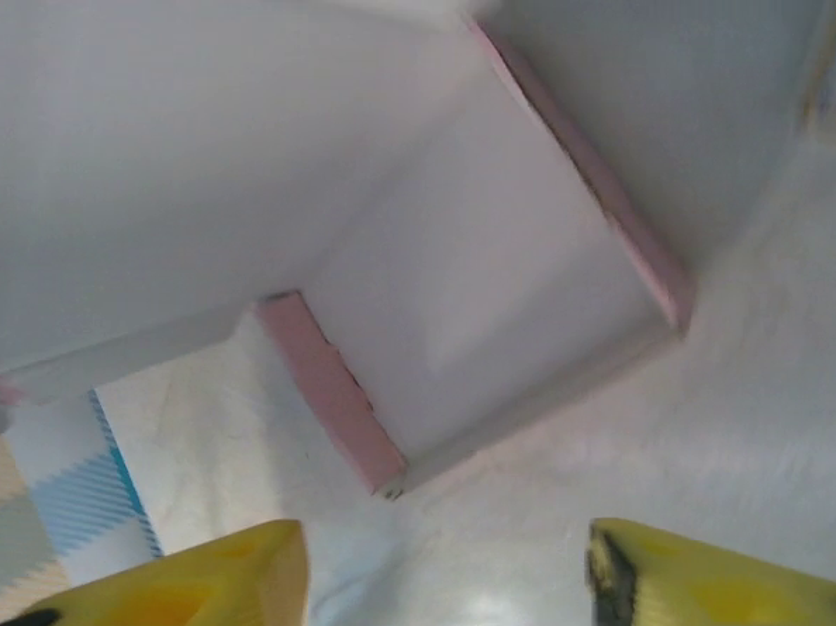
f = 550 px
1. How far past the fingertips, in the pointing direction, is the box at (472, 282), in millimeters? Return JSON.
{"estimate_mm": 188}
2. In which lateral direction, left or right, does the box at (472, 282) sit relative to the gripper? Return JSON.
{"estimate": "right"}
